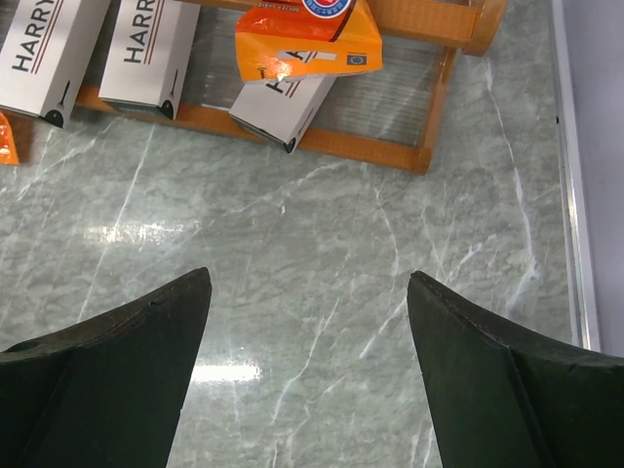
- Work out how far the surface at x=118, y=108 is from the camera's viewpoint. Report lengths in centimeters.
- The surface at x=118, y=108 sits about 34.9 cm away.
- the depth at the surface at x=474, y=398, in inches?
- The depth is 3.3 in.
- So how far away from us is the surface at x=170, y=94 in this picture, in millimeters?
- Around 342 mm.
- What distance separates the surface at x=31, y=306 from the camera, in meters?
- The camera is 0.385 m from the surface at x=31, y=306.
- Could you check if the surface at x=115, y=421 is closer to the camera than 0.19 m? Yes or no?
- yes
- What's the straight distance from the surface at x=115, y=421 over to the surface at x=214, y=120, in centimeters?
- Just about 31.6 cm.
